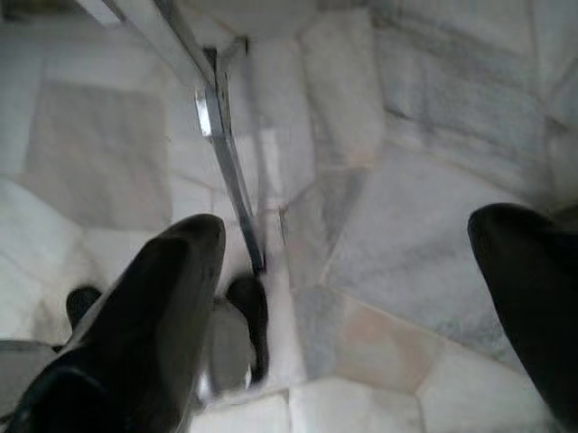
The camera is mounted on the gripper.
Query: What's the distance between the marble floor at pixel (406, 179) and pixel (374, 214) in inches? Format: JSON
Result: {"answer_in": 3.4}
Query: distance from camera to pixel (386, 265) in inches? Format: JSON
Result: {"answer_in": 25.7}
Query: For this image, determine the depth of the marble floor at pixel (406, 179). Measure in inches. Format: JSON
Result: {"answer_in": 25.9}
